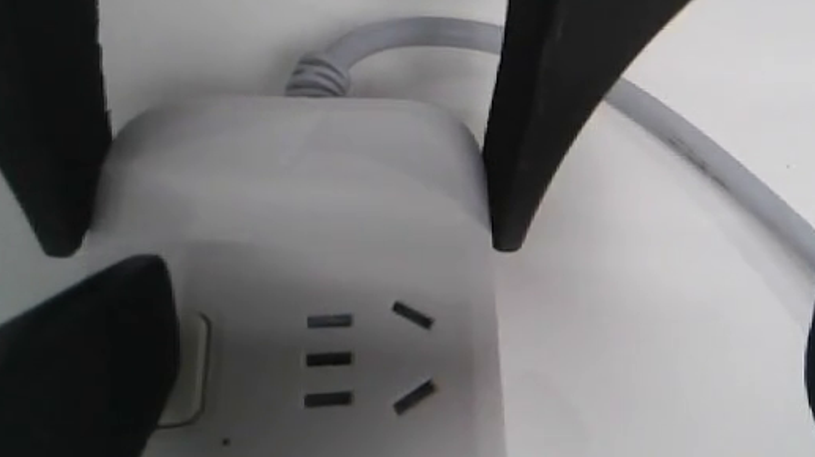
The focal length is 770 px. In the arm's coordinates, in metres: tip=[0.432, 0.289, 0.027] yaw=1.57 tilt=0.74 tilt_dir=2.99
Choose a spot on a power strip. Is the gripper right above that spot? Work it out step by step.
Power strip: pixel (320, 230)
Going straight down, the gripper lands at: (473, 370)
Offset right in the picture ≈ -0.028 m
Offset up in the picture ≈ 0.024 m
Picture right, in the arm's axes = (cos(yaw), sin(yaw)) = (cos(1.57), sin(1.57)) = (0.001, 1.000)
Picture up, in the arm's axes = (-sin(yaw), cos(yaw)) = (-1.000, 0.001)
Move = offset right * picture right + offset up * picture up = -0.028 * (0.001, 1.000) + 0.024 * (-1.000, 0.001) = (-0.024, -0.028) m
Goal = tip + move = (0.432, 0.289) + (-0.024, -0.028) = (0.408, 0.261) m
Distance to move = sqrt((-0.024)^2 + (-0.028)^2) = 0.037 m
Lined up (within 0.02 m)? 0.037 >= 0.02, so no
